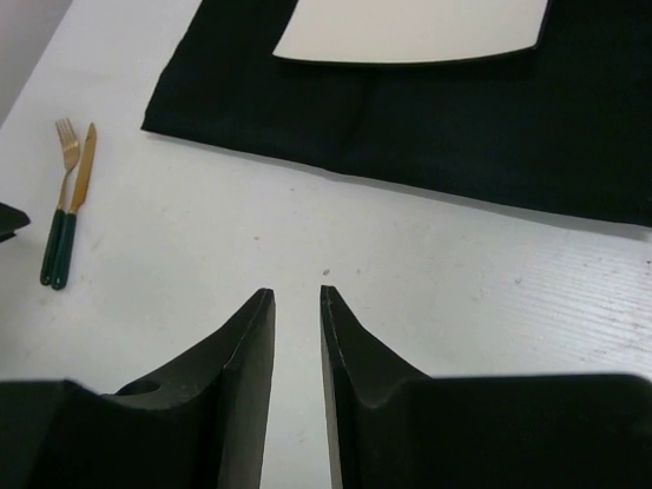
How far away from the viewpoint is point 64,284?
0.446m

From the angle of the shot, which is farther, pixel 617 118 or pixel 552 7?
pixel 552 7

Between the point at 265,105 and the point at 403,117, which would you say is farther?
the point at 265,105

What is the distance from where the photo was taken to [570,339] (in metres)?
0.269

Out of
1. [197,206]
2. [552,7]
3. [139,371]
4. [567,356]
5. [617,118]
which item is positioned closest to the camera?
[567,356]

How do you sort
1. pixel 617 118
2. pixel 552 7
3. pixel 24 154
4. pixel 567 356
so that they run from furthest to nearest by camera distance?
pixel 24 154 → pixel 552 7 → pixel 617 118 → pixel 567 356

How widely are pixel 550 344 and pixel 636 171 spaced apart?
113mm

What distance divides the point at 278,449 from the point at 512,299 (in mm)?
182

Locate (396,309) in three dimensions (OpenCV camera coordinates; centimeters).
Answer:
(4.7, 4.3, 31.4)

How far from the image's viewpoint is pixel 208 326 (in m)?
0.369

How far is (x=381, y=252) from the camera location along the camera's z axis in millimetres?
331

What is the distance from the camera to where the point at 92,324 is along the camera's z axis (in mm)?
418

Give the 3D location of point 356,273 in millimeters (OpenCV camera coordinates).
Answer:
(22, 21, 333)

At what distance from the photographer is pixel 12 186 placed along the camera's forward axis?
540 millimetres

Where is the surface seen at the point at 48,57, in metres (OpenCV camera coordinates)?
(-0.373, -0.252, 0.607)

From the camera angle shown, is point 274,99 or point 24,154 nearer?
point 274,99

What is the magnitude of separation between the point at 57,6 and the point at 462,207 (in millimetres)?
676

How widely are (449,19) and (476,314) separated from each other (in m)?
0.220

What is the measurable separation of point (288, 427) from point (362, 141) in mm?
213

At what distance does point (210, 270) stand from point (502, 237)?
0.227m

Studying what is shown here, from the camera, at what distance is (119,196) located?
1.501 feet

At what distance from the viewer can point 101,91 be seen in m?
0.530

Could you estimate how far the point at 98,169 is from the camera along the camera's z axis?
0.484m
